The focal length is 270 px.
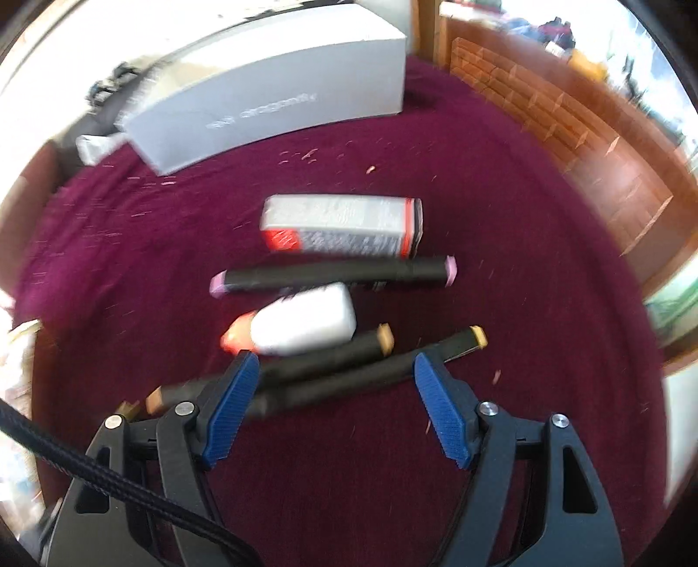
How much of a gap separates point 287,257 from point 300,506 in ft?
0.497

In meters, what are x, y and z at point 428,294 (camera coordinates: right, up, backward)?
(0.054, -0.004, -0.151)

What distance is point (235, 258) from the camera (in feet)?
0.595

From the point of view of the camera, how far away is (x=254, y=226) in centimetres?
19.3

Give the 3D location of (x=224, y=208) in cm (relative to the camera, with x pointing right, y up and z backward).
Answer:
(-9.4, 6.7, -20.8)

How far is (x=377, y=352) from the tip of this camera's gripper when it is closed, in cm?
2.0

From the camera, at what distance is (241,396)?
0.090m

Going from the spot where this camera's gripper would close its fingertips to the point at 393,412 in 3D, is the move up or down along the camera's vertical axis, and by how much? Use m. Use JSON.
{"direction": "down", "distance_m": 0.028}

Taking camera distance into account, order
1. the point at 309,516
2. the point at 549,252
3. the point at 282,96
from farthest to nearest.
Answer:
1. the point at 282,96
2. the point at 549,252
3. the point at 309,516

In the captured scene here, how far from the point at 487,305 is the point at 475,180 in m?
0.111

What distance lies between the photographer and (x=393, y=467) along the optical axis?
11.0 centimetres

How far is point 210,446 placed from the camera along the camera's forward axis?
6.1 centimetres

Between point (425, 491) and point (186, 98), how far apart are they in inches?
13.11

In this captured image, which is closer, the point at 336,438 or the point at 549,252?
the point at 336,438

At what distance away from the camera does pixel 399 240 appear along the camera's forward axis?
0.147 metres

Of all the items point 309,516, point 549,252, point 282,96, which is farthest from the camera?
point 282,96

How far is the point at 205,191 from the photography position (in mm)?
224

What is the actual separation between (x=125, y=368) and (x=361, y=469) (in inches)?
7.09

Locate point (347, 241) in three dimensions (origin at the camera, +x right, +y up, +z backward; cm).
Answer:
(0.7, 2.6, -15.4)

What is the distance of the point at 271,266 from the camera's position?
0.174 m

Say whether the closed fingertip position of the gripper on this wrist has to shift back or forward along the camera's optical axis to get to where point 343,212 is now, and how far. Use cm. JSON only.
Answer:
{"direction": "forward", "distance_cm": 2.3}

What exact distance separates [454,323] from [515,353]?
43 mm

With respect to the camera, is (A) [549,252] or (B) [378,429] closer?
(B) [378,429]

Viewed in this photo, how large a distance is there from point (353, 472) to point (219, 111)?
0.296m

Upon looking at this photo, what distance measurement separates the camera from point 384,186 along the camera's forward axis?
0.639 ft

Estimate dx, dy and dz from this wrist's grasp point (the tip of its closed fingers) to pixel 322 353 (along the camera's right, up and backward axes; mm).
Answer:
(-7, 4, -1)
